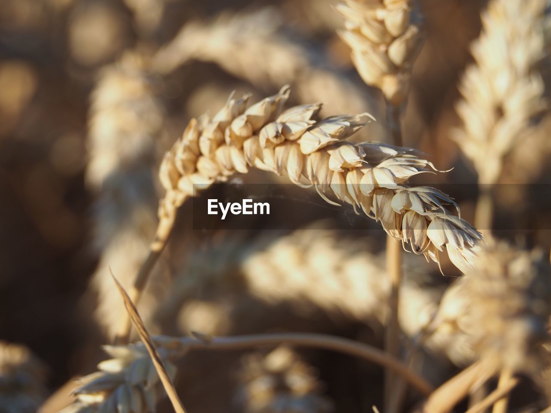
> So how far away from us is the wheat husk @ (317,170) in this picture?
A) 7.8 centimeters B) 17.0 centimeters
B
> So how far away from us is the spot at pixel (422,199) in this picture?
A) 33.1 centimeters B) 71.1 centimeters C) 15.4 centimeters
C
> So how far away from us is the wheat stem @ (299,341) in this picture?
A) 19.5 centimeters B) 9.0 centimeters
A
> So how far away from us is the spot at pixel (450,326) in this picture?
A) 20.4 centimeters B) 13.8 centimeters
A
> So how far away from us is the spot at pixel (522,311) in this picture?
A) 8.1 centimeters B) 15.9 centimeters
B
